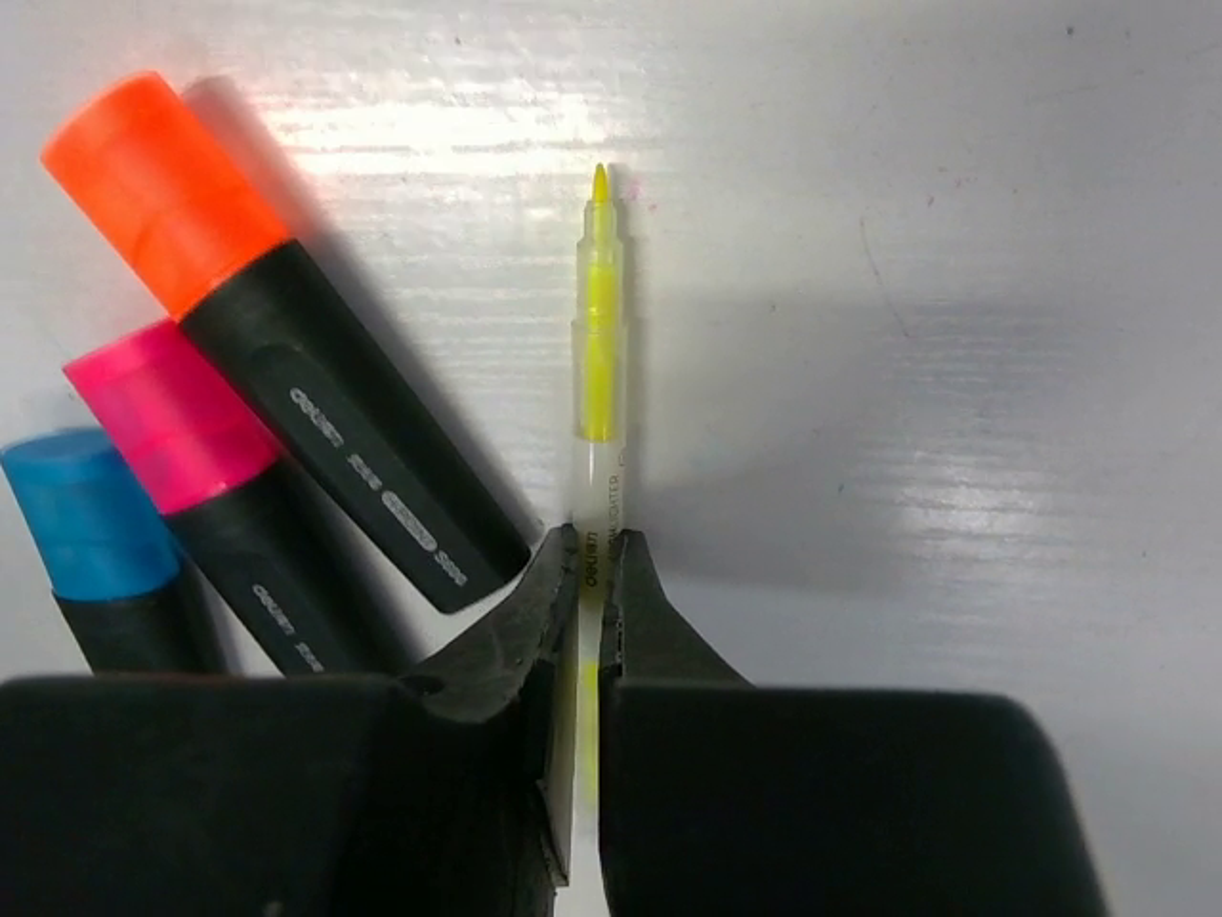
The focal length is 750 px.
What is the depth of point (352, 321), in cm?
13.3
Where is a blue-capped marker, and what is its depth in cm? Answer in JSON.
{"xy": [125, 593], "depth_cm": 15.3}
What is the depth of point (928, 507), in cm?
14.1
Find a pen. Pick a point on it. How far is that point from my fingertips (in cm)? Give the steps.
Where the fingertips would meet: pixel (598, 549), depth ≈ 14.9 cm
Pen: pixel (138, 161), depth ≈ 11.9 cm
Ahead = object depth − fingertip depth = 11.9 − 14.9 = -3.0 cm
Right of the fingertips ≈ -7.3 cm
Down from the fingertips ≈ -6.6 cm
Total distance = √(ahead² + right² + down²) = √((-3.0)² + (-7.3)² + (-6.6)²) = 10.3 cm
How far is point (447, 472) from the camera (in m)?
0.140
